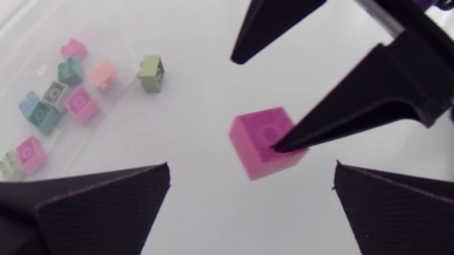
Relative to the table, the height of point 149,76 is 3.0 centimeters.
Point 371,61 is 18.2 centimeters above the table.
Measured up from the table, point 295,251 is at 0.0 centimeters.
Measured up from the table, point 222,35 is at 0.0 centimeters.
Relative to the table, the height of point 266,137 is 12.5 centimeters.
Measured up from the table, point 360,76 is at 17.5 centimeters.
